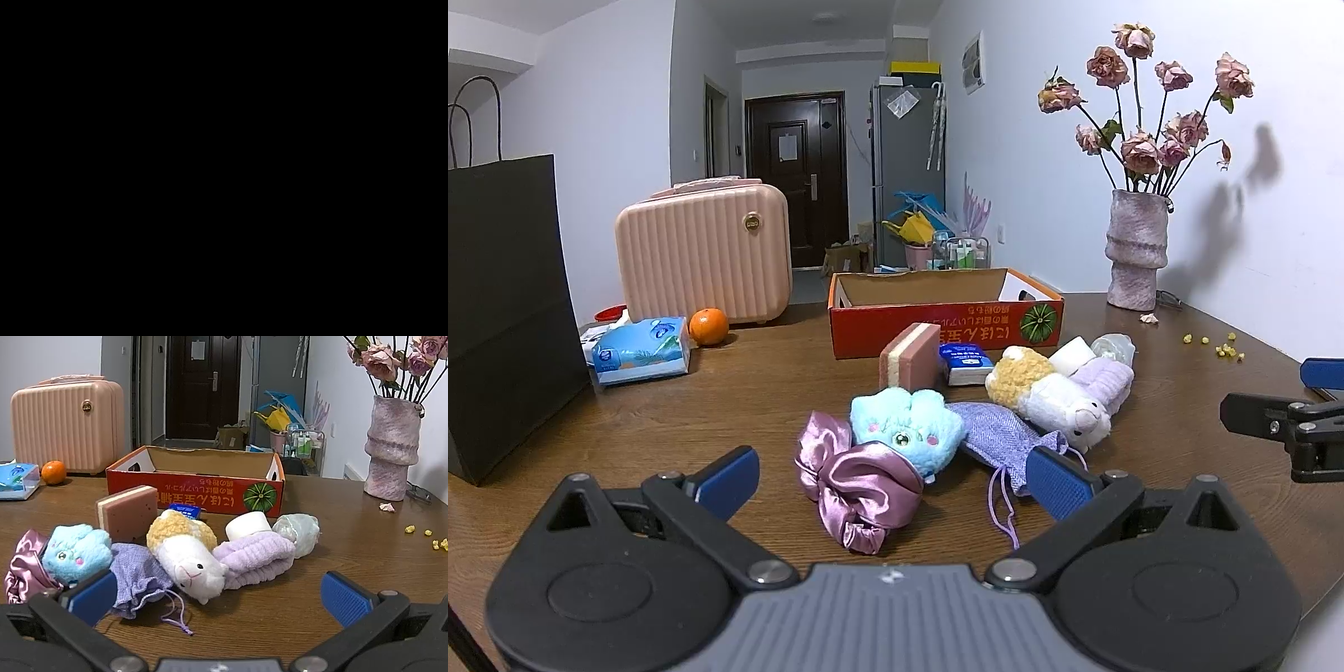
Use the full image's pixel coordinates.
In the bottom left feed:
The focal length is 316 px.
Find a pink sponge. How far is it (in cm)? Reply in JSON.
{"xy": [127, 513], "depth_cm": 43.8}
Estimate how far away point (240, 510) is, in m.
0.560
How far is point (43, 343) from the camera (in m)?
2.562
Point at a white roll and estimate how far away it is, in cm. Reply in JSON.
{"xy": [248, 526], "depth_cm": 40.9}
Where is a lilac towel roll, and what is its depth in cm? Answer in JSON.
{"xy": [256, 559], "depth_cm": 35.5}
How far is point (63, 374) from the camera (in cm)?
267.7
